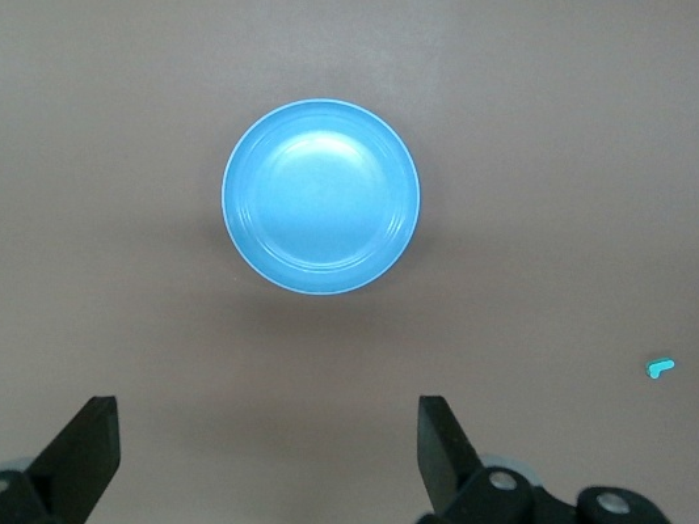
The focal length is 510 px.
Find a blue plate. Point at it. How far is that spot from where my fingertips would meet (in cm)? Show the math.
Where the fingertips would meet: at (269, 407), depth: about 16.4 cm
Blue plate: at (319, 186), depth: about 52.7 cm
Ahead = object depth - fingertip depth = 52.7 - 16.4 = 36.3 cm
Right of the fingertips: about 2.8 cm
Down from the fingertips: about -9.2 cm
Total distance = sqrt(ahead^2 + right^2 + down^2) = sqrt(36.3^2 + 2.8^2 + (-9.2)^2) = 37.6 cm
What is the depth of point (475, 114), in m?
0.51
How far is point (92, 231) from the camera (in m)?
0.56
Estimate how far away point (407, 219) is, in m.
0.51
